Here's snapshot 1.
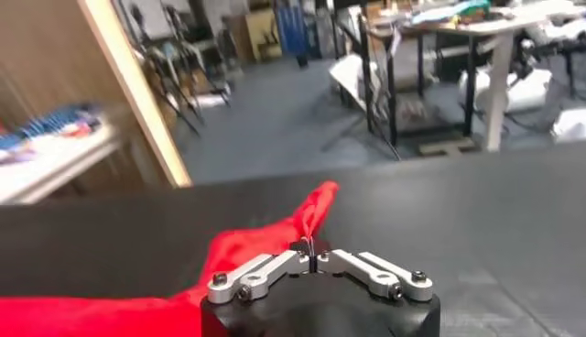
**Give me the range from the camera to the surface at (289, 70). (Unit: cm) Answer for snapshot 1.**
Roughly 540 cm.

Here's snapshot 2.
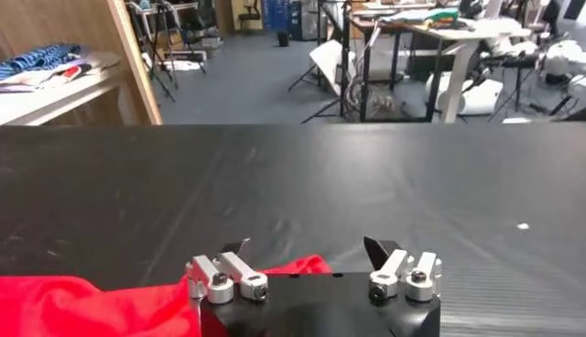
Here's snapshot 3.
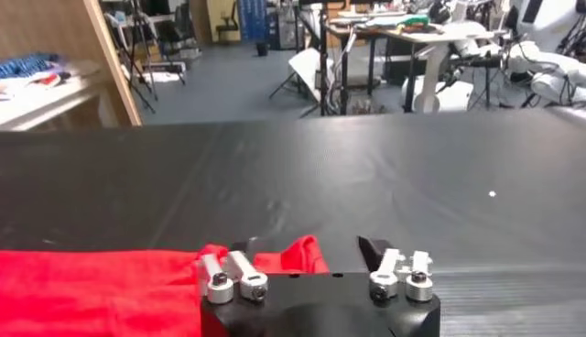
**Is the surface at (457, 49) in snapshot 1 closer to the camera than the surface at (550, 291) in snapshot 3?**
No.

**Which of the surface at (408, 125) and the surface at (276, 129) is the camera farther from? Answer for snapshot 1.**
The surface at (276, 129).

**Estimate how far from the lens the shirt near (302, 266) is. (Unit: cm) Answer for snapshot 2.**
Roughly 25 cm.

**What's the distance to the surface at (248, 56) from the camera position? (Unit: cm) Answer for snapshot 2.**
Roughly 486 cm.

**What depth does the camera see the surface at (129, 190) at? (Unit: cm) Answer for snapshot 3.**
Roughly 37 cm.

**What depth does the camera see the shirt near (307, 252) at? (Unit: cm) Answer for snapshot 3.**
Roughly 24 cm.

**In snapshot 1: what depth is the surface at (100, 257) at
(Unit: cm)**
Roughly 34 cm.

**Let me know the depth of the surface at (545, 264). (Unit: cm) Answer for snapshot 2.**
Roughly 26 cm.

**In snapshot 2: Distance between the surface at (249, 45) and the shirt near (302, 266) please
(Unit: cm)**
Roughly 593 cm.

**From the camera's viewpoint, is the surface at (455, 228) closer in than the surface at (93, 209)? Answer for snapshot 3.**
Yes.

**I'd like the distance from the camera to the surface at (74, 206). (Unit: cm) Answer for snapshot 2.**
Roughly 36 cm.

